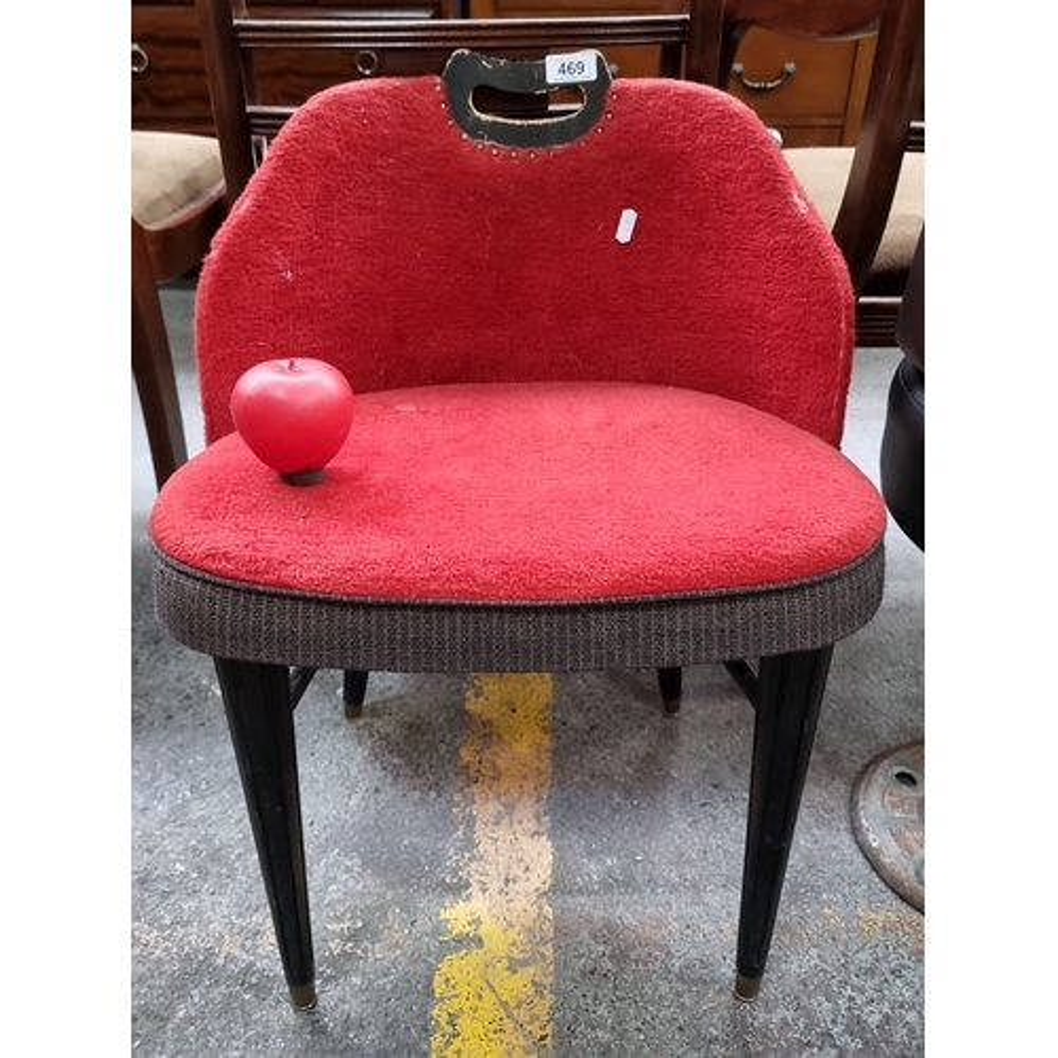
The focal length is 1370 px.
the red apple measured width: 8 centimetres
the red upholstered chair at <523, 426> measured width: 54 centimetres
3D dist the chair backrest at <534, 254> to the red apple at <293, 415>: 32 centimetres
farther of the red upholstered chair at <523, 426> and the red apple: The red upholstered chair
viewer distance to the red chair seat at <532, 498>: 90 centimetres
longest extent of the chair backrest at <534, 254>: 49 centimetres
